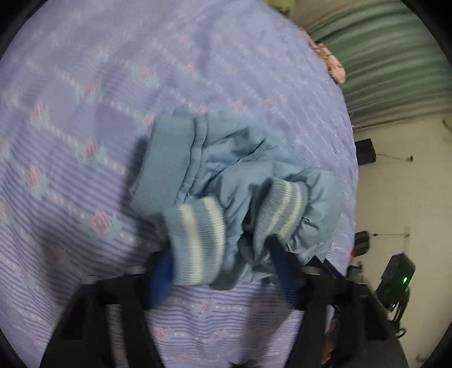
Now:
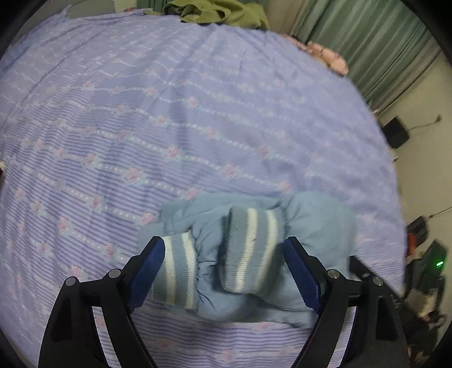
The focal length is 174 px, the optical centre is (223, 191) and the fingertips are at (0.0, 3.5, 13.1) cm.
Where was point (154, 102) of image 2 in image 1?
[184, 24]
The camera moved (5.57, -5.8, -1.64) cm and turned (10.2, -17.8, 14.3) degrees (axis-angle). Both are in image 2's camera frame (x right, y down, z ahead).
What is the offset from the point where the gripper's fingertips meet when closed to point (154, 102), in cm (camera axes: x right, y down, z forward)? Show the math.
Match in image 1: (184, 24)
Lens distortion: too large to triangulate
Depth by eye ≈ 24.6 cm
Right of the camera ≈ -11.5 cm
Down from the camera ≈ -14.9 cm
Offset = (right, down, depth) − fingertips = (-11.5, -14.9, 24.6) − (0.0, 3.5, 13.1) = (-11.5, -18.4, 11.5) cm
Would closing now pinch that exact spot? no
